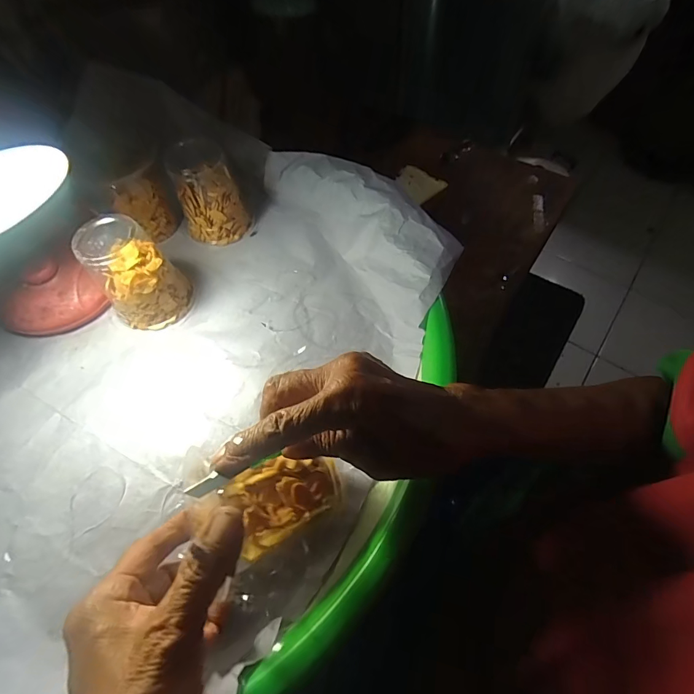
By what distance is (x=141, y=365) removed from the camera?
37.3cm

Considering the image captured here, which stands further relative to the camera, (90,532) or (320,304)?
(320,304)

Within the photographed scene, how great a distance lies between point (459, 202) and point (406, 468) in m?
0.346

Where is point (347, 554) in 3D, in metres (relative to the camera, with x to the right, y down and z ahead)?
(0.001, 0.141, 0.266)

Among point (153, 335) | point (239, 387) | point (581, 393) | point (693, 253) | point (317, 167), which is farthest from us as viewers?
point (693, 253)

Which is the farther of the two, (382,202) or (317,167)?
(317,167)

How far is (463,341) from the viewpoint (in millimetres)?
424

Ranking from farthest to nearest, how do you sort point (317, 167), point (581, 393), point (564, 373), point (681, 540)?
point (564, 373)
point (317, 167)
point (581, 393)
point (681, 540)

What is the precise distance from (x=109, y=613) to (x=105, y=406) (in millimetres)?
200

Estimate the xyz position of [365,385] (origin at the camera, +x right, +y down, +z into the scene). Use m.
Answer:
(0.009, 0.020, 0.203)

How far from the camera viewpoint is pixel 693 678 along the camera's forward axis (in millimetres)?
174

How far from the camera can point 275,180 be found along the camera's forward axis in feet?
1.509

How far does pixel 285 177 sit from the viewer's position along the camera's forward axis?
455mm

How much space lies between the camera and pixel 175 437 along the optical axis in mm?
324

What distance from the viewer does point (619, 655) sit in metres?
0.209

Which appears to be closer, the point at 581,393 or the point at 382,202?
the point at 581,393

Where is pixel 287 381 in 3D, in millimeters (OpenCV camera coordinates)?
(-35, 20, 231)

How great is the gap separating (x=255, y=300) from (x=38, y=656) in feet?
0.996

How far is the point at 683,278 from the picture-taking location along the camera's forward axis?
4.430 ft

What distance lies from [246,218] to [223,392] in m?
0.220

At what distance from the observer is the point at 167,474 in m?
0.306

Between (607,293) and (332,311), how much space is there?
1299 mm

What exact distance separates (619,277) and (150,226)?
1493 millimetres
